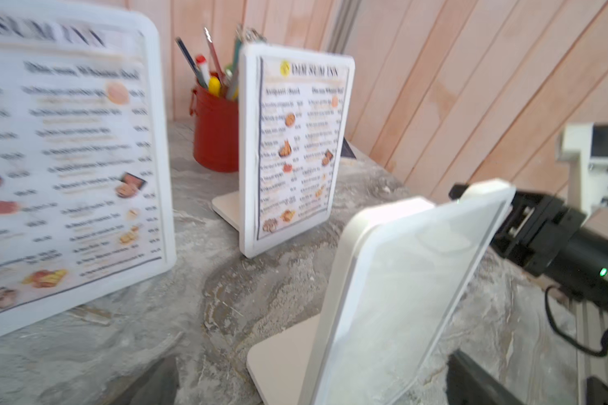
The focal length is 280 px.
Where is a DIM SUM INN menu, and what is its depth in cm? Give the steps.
Position in the image: (44, 216)
Edges: (44, 14), (44, 297)
Apparent size = 297 - 14 = 283 px
True size ~ 19.2 cm
Distance = focal length * true size / apparent size = 280 * 19.2 / 283 = 19.0 cm
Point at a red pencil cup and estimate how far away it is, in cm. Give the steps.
Position in the image: (216, 146)
Edges: (214, 96), (214, 170)
Apparent size = 170 - 96 = 74 px
True size ~ 10.8 cm
Distance = focal length * true size / apparent size = 280 * 10.8 / 74 = 40.9 cm
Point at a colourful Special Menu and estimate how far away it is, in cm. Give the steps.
Position in the image: (303, 89)
Edges: (297, 222), (305, 62)
Apparent size = sqrt((305 - 297)**2 + (222 - 62)**2) = 160 px
True size ~ 18.8 cm
Distance = focal length * true size / apparent size = 280 * 18.8 / 160 = 32.9 cm
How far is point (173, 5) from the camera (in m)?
0.439
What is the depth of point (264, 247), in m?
0.353
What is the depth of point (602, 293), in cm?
23.3
